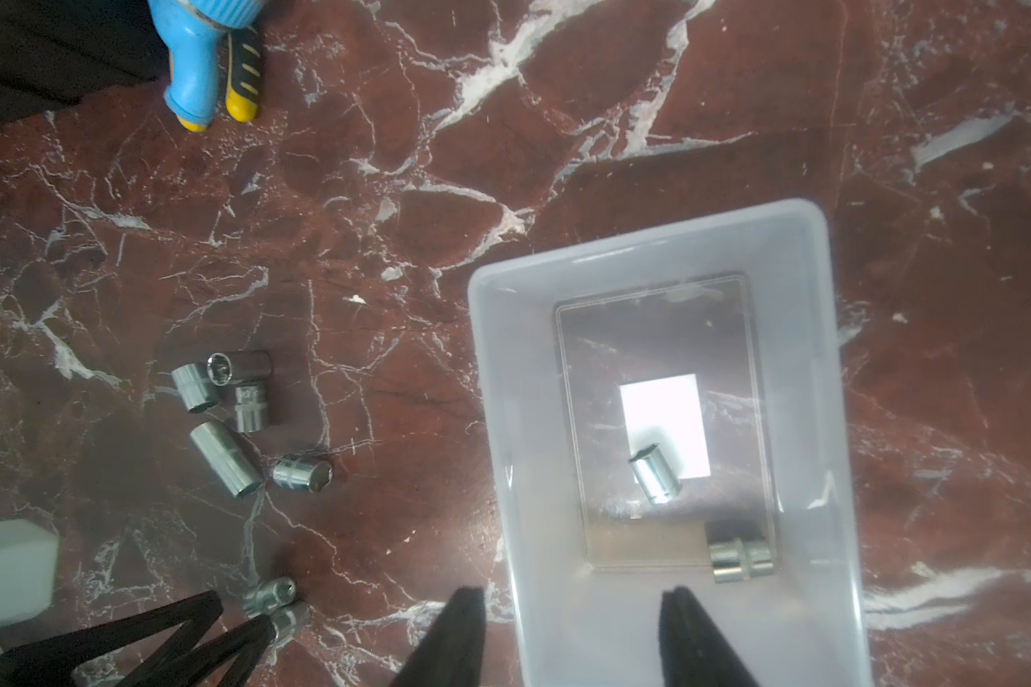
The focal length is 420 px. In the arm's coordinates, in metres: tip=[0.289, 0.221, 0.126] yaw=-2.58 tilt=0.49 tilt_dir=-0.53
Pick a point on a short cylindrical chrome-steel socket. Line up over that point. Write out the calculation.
Short cylindrical chrome-steel socket: pixel (211, 438)
Spot straight below the gripper: (626, 472)
Gap right in the image ≈ -0.250 m
Gap up in the image ≈ 0.004 m
Image right, in the arm's axes = (cos(yaw), sin(yaw)) = (cos(-2.58), sin(-2.58)) = (-0.846, -0.533)
Image up, in the arm's axes = (-sin(yaw), cos(yaw)) = (0.533, -0.846)
Move = gap right × image right + gap up × image up = -0.250 × (-0.846, -0.533) + 0.004 × (0.533, -0.846) = (0.214, 0.130) m
Target = tip + move = (0.289, 0.221) + (0.214, 0.130) = (0.503, 0.351) m
Length of the move = √(0.214² + 0.130²) = 0.250 m
Already lined up (within 0.02 m)? 0.250 ≥ 0.02, so no
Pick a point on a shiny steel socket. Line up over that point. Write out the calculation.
Shiny steel socket: pixel (199, 394)
Spot straight below the gripper: (626, 472)
Gap right in the image ≈ -0.257 m
Gap up in the image ≈ 0.028 m
Image right, in the arm's axes = (cos(yaw), sin(yaw)) = (cos(-2.58), sin(-2.58)) = (-0.846, -0.533)
Image up, in the arm's axes = (-sin(yaw), cos(yaw)) = (0.533, -0.846)
Move = gap right × image right + gap up × image up = -0.257 × (-0.846, -0.533) + 0.028 × (0.533, -0.846) = (0.232, 0.113) m
Target = tip + move = (0.289, 0.221) + (0.232, 0.113) = (0.521, 0.334) m
Length of the move = √(0.232² + 0.113²) = 0.258 m
Already lined up (within 0.02 m)? 0.258 ≥ 0.02, so no
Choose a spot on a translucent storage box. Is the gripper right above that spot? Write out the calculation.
Translucent storage box: pixel (661, 336)
Spot straight below the gripper: (626, 472)
Gap right in the image ≈ 0.016 m
Gap up in the image ≈ 0.062 m
Image right, in the arm's axes = (cos(yaw), sin(yaw)) = (cos(-2.58), sin(-2.58)) = (-0.846, -0.533)
Image up, in the arm's axes = (-sin(yaw), cos(yaw)) = (0.533, -0.846)
Move = gap right × image right + gap up × image up = 0.016 × (-0.846, -0.533) + 0.062 × (0.533, -0.846) = (0.020, -0.061) m
Target = tip + move = (0.289, 0.221) + (0.020, -0.061) = (0.309, 0.160) m
Length of the move = √(0.020² + (-0.061)²) = 0.064 m
Lined up (within 0.02 m)? 0.064 ≥ 0.02, so no
